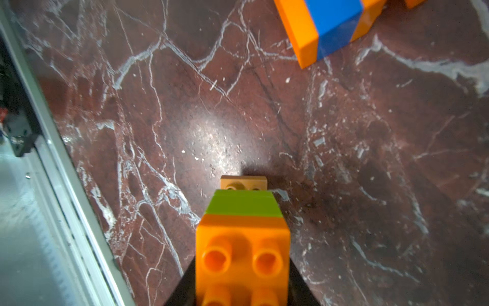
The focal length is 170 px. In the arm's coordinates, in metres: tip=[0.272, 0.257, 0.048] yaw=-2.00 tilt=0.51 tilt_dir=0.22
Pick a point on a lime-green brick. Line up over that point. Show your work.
Lime-green brick: pixel (240, 198)
Spot straight below the gripper: (258, 217)
Error right in the image ≈ 0.003 m
Error up in the image ≈ 0.030 m
Image right, in the arm's axes = (cos(yaw), sin(yaw)) = (cos(-2.00), sin(-2.00)) = (-0.416, -0.909)
Image up, in the arm's axes = (-sin(yaw), cos(yaw)) = (0.909, -0.416)
Move = error right * image right + error up * image up = 0.003 * (-0.416, -0.909) + 0.030 * (0.909, -0.416) = (0.026, -0.015) m
Target = tip + move = (0.272, 0.257) + (0.026, -0.015) = (0.298, 0.242) m
Length of the move = sqrt(0.026^2 + (-0.015)^2) = 0.030 m
Already lined up (within 0.02 m)? 0.030 >= 0.02, so no
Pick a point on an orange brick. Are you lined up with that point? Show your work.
Orange brick: pixel (243, 245)
Spot straight below the gripper: (258, 217)
Error right in the image ≈ 0.012 m (measured parallel to the ground, though from here the point appears left of the landing spot)
Error up in the image ≈ 0.023 m (measured parallel to the ground, though from here the point appears below the landing spot)
Image right, in the arm's axes = (cos(yaw), sin(yaw)) = (cos(-2.00), sin(-2.00)) = (-0.416, -0.909)
Image up, in the arm's axes = (-sin(yaw), cos(yaw)) = (0.909, -0.416)
Move = error right * image right + error up * image up = 0.012 * (-0.416, -0.909) + 0.023 * (0.909, -0.416) = (0.016, -0.020) m
Target = tip + move = (0.272, 0.257) + (0.016, -0.020) = (0.288, 0.237) m
Length of the move = sqrt(0.016^2 + (-0.020)^2) = 0.026 m
Lined up (within 0.02 m)? 0.026 >= 0.02, so no
